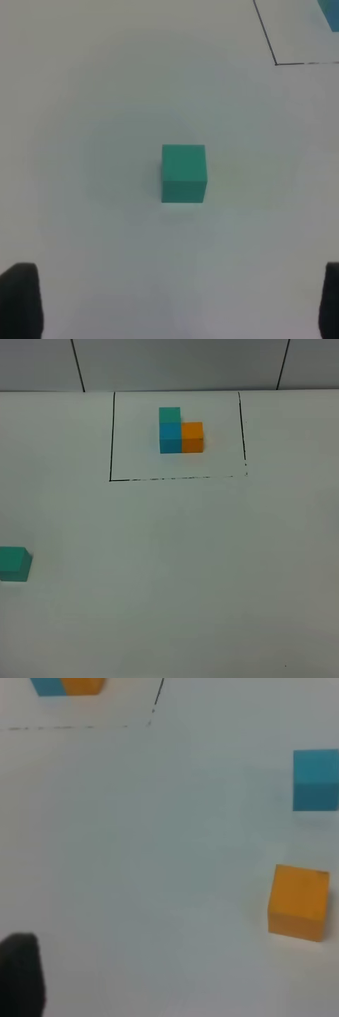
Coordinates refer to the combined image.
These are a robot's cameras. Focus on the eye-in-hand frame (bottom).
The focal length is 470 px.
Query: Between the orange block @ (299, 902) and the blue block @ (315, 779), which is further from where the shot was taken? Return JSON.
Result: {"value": "blue block"}
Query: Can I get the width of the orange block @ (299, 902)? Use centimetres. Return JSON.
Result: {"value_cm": 4.1}
